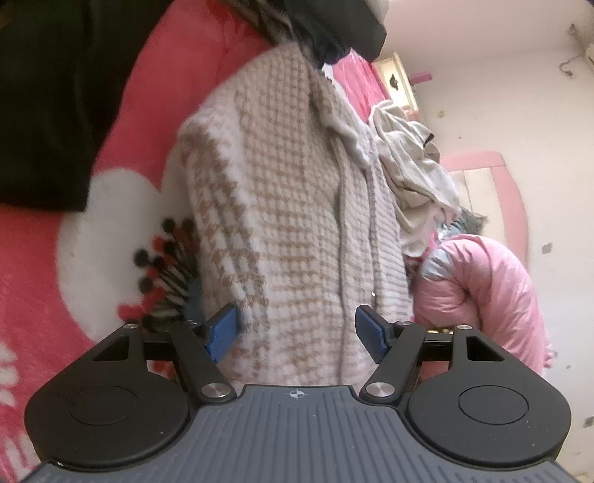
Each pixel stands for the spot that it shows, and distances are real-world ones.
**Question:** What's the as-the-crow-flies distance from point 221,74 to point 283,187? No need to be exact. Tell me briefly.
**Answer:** Straight line: 13 centimetres.

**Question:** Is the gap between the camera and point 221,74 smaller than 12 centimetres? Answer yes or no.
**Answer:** No

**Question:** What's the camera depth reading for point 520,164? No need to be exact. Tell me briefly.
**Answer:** Its depth is about 125 centimetres.

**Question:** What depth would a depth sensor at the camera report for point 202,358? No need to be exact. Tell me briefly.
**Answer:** It's 7 centimetres away.

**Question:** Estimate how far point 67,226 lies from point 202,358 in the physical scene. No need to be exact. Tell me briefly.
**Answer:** They're about 11 centimetres apart.

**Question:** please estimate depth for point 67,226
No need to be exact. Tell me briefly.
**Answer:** Point 67,226 sits about 11 centimetres away.

